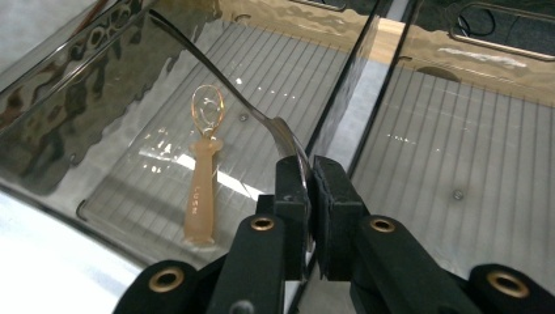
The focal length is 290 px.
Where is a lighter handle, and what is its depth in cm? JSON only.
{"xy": [199, 211], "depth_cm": 19.4}
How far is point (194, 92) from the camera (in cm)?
26.0
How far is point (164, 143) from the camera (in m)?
0.23
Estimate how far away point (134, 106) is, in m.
0.23
